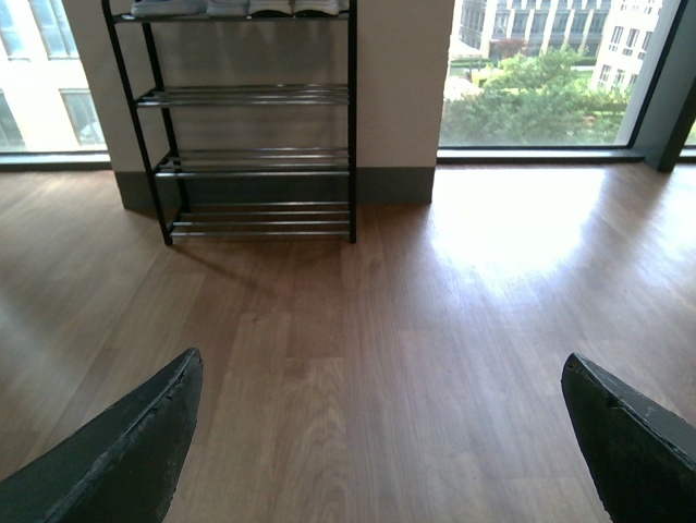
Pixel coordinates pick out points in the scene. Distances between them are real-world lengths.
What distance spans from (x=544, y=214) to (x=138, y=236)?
45.07 inches

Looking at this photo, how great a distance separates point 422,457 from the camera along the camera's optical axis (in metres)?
0.628

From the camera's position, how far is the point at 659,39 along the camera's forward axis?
4.594 ft

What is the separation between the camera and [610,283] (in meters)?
0.985

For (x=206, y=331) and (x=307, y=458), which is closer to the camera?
(x=307, y=458)

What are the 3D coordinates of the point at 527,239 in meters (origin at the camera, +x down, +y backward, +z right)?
(-0.059, -1.151, 0.478)

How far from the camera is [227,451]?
63.3 cm

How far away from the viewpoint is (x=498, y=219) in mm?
1246

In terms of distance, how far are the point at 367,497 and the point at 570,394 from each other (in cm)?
56.5

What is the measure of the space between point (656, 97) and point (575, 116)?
254 mm

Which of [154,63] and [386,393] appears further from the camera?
[154,63]

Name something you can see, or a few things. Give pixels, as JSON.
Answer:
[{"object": "grey skirting", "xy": [395, 183]}]

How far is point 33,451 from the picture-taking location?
0.630m

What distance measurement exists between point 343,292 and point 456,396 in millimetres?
341

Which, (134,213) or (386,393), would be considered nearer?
(386,393)

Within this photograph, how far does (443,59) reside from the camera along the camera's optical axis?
106.5 centimetres

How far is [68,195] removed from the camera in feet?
4.488

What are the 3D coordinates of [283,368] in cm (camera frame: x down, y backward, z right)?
(19.0, -76.7, -11.4)
